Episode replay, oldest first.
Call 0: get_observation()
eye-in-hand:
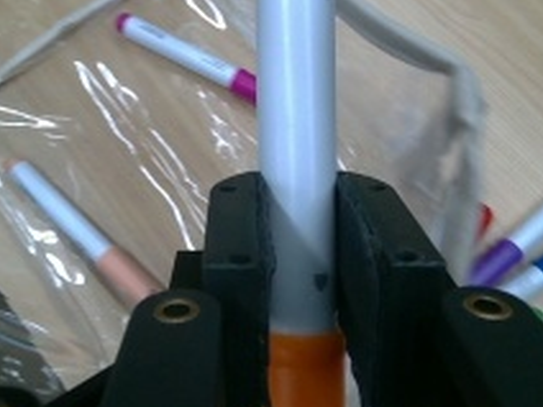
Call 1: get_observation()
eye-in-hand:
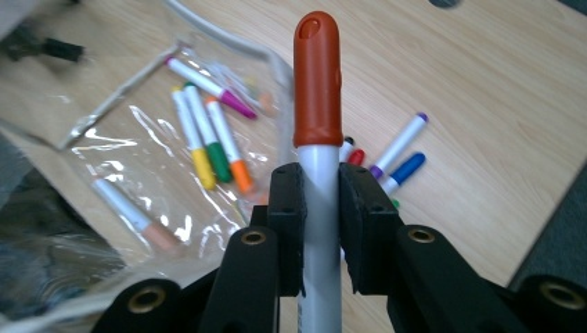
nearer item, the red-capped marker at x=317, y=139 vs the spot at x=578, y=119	The red-capped marker at x=317, y=139.
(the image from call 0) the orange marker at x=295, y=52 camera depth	11 cm.
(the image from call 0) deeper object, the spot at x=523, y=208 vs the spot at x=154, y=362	The spot at x=523, y=208.
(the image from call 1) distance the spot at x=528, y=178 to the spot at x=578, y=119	10 cm.
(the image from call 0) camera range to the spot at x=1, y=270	33 cm.
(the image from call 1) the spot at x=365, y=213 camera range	8 cm.
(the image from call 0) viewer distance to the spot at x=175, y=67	36 cm.
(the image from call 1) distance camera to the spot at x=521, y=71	37 cm.
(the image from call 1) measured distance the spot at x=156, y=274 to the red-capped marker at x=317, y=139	28 cm.
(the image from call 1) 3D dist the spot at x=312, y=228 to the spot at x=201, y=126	27 cm.
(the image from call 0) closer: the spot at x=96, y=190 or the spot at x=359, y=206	The spot at x=359, y=206.
